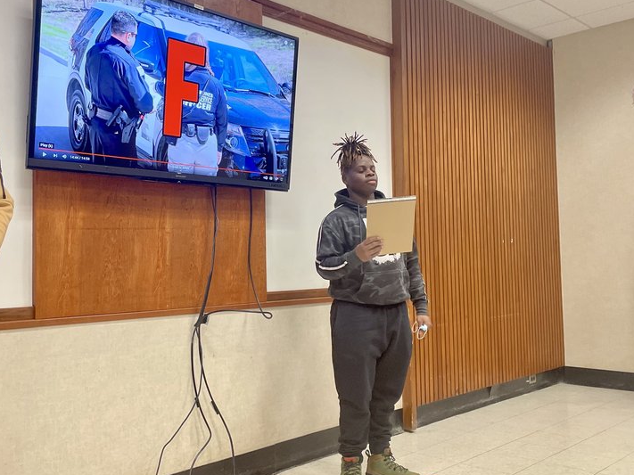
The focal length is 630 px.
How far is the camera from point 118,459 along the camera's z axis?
2632mm

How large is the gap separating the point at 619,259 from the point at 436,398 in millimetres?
2233

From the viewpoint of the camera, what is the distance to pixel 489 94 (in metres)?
4.96

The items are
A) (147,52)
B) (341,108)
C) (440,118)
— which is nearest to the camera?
(147,52)

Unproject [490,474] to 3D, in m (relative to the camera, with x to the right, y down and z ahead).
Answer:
(0.87, 1.18, 3.17)

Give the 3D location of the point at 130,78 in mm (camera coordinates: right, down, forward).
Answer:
(-764, -650, 2574)

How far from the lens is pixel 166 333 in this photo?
2.83 m

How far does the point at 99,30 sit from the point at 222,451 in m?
1.95

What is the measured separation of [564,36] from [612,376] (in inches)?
118

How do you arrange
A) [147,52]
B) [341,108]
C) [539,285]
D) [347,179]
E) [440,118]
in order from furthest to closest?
[539,285] > [440,118] > [341,108] > [347,179] > [147,52]

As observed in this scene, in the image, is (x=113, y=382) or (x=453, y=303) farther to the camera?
(x=453, y=303)

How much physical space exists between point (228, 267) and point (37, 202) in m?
0.96

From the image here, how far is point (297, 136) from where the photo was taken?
138 inches

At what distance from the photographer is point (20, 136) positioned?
2425 mm

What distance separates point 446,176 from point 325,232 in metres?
1.81

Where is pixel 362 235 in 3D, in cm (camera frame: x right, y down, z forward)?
(21, -1, 297)

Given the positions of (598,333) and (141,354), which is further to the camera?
(598,333)

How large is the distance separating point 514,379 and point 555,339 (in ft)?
2.52

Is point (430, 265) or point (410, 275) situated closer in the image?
point (410, 275)

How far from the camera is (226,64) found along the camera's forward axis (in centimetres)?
292

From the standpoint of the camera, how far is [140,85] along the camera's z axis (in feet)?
8.54

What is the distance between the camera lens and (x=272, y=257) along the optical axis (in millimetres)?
3346

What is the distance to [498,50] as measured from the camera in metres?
5.07
